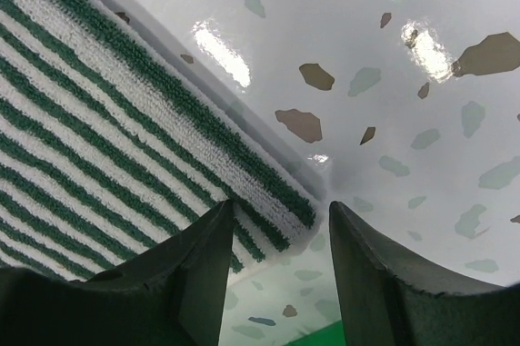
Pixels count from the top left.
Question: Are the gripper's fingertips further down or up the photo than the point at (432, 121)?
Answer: Down.

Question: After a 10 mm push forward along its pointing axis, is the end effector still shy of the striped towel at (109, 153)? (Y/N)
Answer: Y.

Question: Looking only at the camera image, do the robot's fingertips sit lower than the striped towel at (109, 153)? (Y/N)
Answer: Y.

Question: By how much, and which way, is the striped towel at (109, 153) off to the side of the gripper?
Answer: Left: 0.074 m.

